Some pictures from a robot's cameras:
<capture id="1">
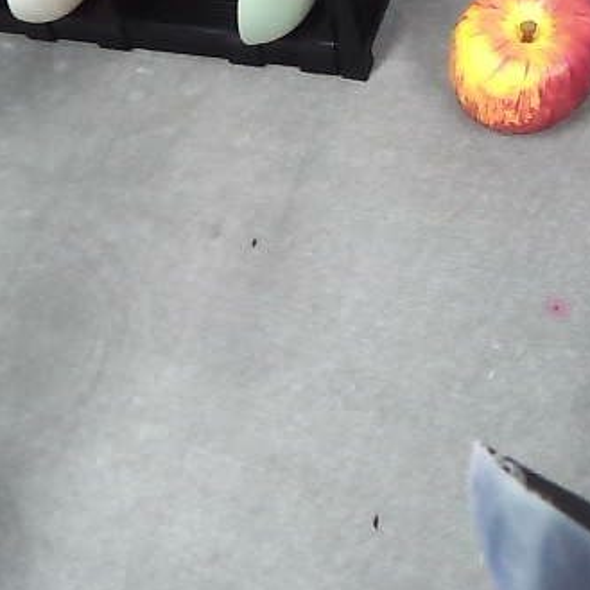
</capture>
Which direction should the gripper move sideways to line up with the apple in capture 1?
Right
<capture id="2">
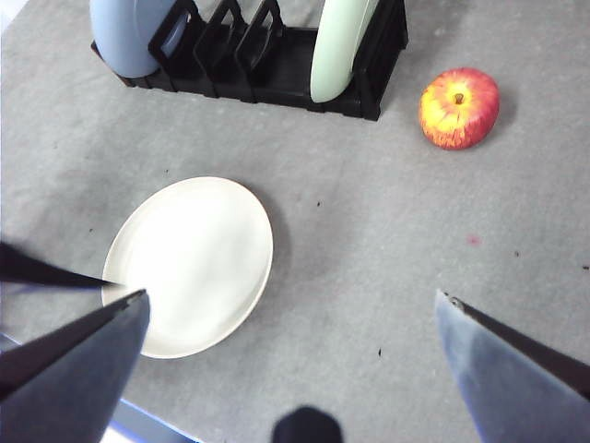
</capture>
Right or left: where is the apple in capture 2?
Right
